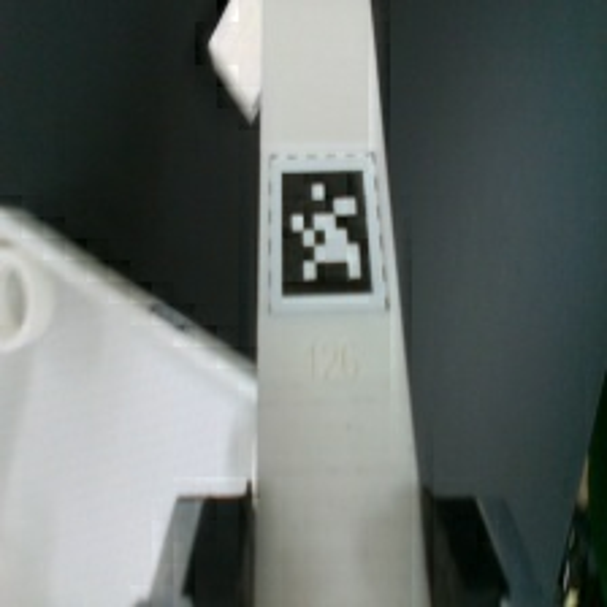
**Between the slab @ (96, 407) and pixel (101, 123), how far is it?
[a] 20.7 cm
[b] 9.9 cm
[c] 4.8 cm**
b

**The slab @ (96, 407): less than 20 cm from camera?
[a] Yes
[b] No**
b

**Check whether the distance from the camera to pixel (166, 142) is below 20 cm.
[a] No
[b] Yes**
a

**How far back from the lens is pixel (101, 123)?
[a] 26.4 cm
[b] 15.2 cm**
a

**how far away is pixel (228, 117) from the camera in this shot
[a] 27.2 cm
[b] 9.7 cm
[c] 16.2 cm**
a

**Camera distance of pixel (470, 340)?
[a] 54.2 cm
[b] 29.9 cm**
b

**How far apart, point to point, are pixel (402, 264) and pixel (228, 117)?
[a] 1.2 cm
[b] 12.7 cm
[c] 5.8 cm
[d] 2.7 cm**
b

**In this photo, does pixel (109, 562) lie less than 40 cm from the point the shot was taken from?
[a] Yes
[b] No**
a

